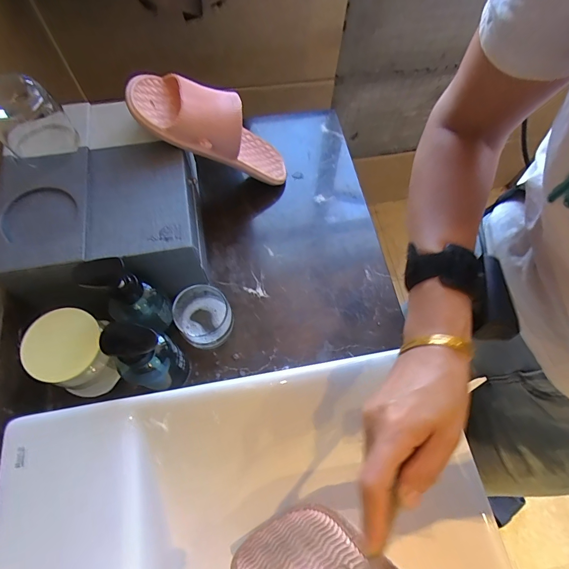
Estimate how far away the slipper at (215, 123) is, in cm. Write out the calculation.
Edge pixels: (125, 96), (284, 161)
True size across the line of sight: about 25.0 cm
Apparent size = sqrt((284 - 125)^2 + (161 - 96)^2) = 172 px
Focal length: about 360 px
Depth = focal length * true size / apparent size = 360 * 25.0 / 172 = 52.3 cm
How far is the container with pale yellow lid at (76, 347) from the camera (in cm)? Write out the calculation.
Edge pixels: (20, 361), (114, 361)
True size across the line of sight: about 11.4 cm
Apparent size = 114 - 20 = 94 px
Depth = focal length * true size / apparent size = 360 * 11.4 / 94 = 43.7 cm
